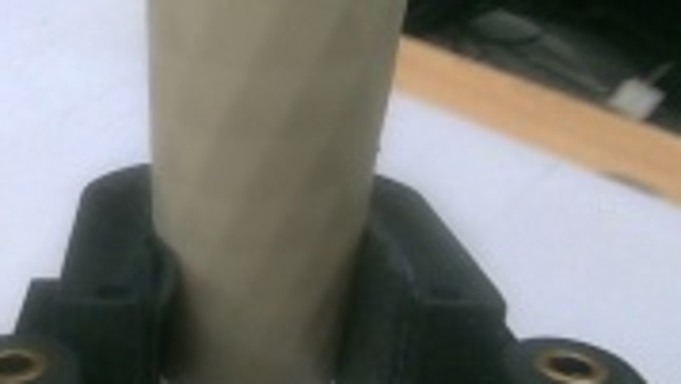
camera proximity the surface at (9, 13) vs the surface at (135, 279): The surface at (135, 279).
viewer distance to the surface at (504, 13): 213 cm.
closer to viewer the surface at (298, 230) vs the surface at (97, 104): The surface at (298, 230).
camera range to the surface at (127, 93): 51 cm.
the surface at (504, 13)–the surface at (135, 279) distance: 214 cm.
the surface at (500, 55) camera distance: 201 cm.
